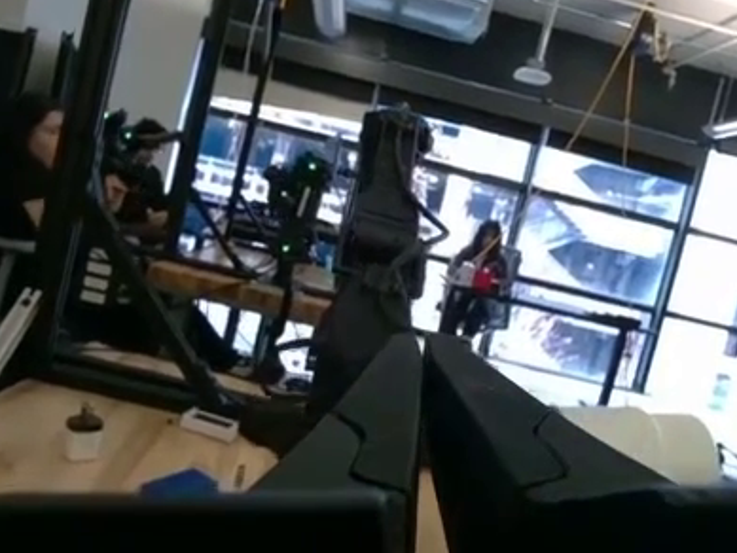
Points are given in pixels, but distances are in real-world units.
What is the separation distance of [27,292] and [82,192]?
133 millimetres

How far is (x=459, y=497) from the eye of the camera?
0.082 m

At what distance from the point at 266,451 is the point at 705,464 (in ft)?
1.483

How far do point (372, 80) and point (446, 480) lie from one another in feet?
14.471

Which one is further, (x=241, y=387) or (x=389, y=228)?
(x=241, y=387)

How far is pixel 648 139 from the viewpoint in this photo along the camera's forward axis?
423.4cm

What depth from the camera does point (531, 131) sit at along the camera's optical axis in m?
4.287

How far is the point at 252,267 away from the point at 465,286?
7.524ft

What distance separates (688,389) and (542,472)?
4.861 meters

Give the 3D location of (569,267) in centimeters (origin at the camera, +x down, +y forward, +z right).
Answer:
(-6.1, 432.0, 140.8)

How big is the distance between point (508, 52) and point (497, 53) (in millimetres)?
79

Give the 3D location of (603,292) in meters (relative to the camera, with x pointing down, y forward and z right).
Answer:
(0.112, 4.311, 1.645)

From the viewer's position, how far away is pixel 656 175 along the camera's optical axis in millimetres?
4255

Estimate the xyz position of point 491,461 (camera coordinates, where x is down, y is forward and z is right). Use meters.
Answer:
(0.020, 0.067, 0.013)

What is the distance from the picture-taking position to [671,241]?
4273 millimetres

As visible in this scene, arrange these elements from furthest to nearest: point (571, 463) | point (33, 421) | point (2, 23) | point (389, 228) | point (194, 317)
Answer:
point (2, 23), point (194, 317), point (33, 421), point (389, 228), point (571, 463)

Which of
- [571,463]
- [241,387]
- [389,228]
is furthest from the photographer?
[241,387]

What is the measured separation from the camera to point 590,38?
4.201 m

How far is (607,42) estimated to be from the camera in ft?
13.766

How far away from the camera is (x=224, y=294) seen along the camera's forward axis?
5.694ft

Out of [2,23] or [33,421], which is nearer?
[33,421]

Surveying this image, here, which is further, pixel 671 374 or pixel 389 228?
pixel 671 374

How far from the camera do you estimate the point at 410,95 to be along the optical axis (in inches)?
169.11
